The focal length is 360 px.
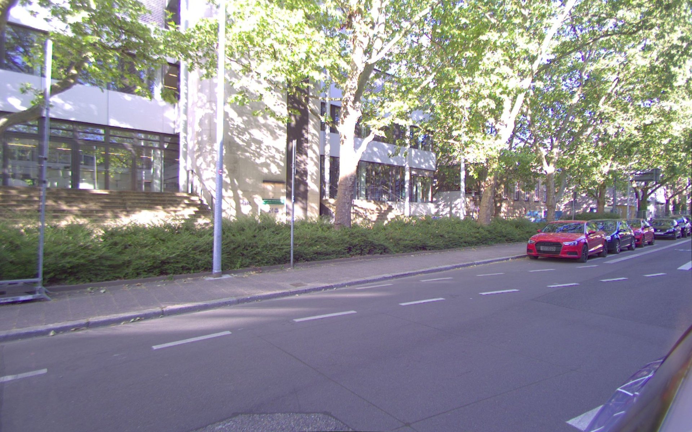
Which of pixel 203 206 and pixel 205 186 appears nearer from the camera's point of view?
pixel 205 186

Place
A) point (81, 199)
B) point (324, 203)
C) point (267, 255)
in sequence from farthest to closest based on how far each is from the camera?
point (324, 203), point (81, 199), point (267, 255)

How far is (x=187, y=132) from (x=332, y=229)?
1055cm

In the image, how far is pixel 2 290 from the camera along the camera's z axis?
547 cm

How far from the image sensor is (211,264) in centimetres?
815

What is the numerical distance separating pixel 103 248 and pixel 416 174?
100 feet

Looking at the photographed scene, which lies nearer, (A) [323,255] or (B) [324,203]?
(A) [323,255]

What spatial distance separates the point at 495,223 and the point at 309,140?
407 inches

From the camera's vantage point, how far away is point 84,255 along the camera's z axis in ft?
22.3

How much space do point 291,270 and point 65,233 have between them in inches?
188

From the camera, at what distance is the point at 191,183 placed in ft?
53.8

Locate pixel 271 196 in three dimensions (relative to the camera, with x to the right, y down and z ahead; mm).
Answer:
(-3498, -768, 18030)

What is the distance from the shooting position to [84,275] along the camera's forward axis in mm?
6691

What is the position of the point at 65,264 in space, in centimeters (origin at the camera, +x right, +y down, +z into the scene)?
(-497, 90, 643)

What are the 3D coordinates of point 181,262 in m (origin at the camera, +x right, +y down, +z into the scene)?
(-3.48, 1.05, 7.79)

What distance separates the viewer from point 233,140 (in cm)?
1676

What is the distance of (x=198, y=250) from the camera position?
8202 mm

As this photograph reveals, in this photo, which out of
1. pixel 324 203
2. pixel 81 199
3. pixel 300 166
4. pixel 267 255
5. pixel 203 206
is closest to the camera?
pixel 267 255

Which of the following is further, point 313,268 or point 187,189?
point 187,189

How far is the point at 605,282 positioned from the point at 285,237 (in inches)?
305

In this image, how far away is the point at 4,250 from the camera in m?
6.14

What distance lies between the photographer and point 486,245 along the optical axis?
1580 centimetres

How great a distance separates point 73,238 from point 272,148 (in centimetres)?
1153
